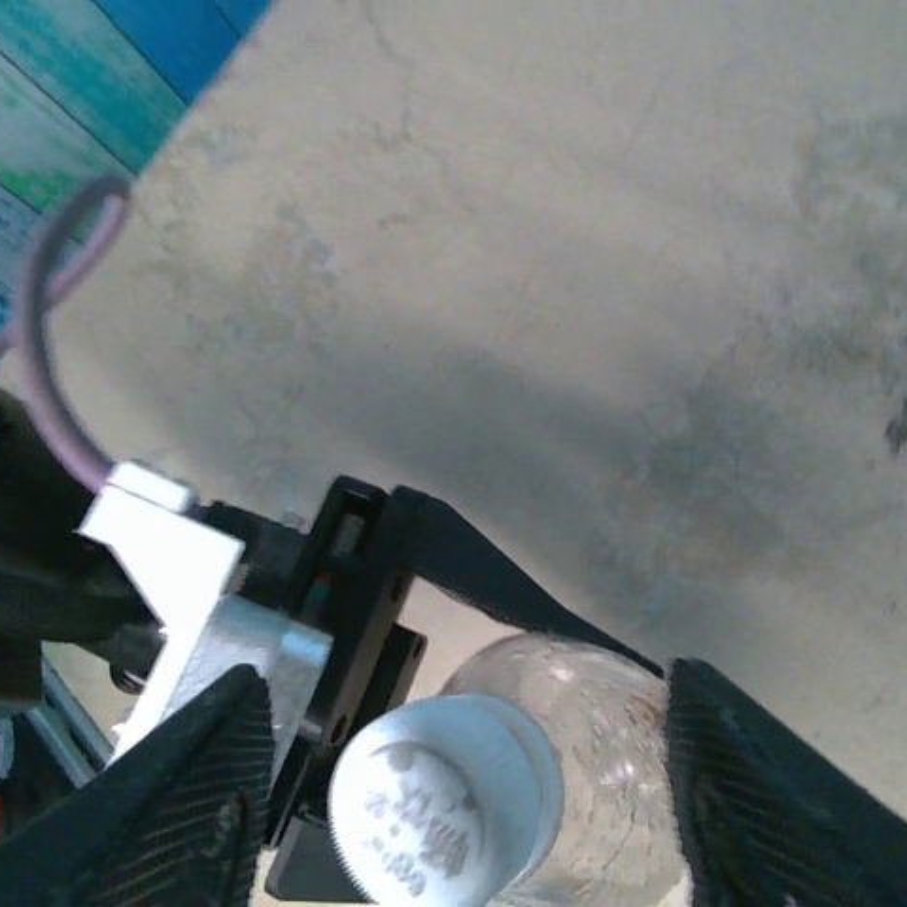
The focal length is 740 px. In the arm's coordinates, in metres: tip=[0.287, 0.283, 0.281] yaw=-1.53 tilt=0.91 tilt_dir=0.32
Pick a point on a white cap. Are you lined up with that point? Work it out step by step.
White cap: at (446, 788)
Going straight down, the gripper lands at: (522, 708)
Error right in the image ≈ -0.007 m
Error up in the image ≈ -0.011 m
Image right, in the arm's axes = (cos(yaw), sin(yaw)) = (cos(-1.53), sin(-1.53)) = (0.041, -0.999)
Image up, in the arm's axes = (-sin(yaw), cos(yaw)) = (0.999, 0.041)
Move = error right × image right + error up × image up = -0.007 × (0.041, -0.999) + (-0.011) × (0.999, 0.041) = (-0.011, 0.007) m
Target = tip + move = (0.287, 0.283) + (-0.011, 0.007) = (0.276, 0.290) m
Length of the move = √((-0.011)² + 0.007²) = 0.013 m
Lined up (within 0.02 m)? 0.013 < 0.02, so yes
